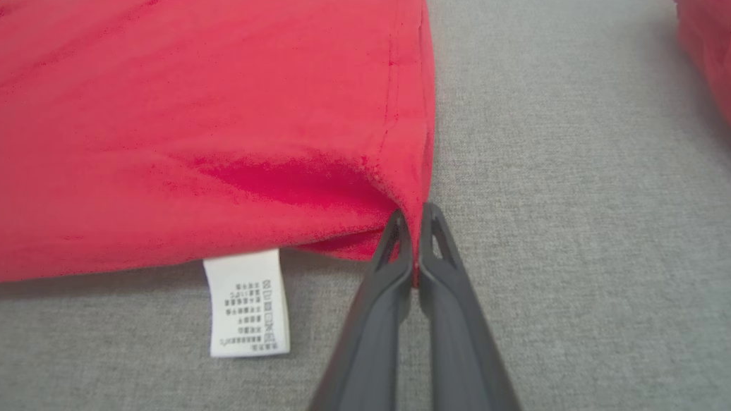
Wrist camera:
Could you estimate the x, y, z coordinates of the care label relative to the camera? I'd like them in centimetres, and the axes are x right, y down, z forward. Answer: (-4.9, 3.5, 10.5)
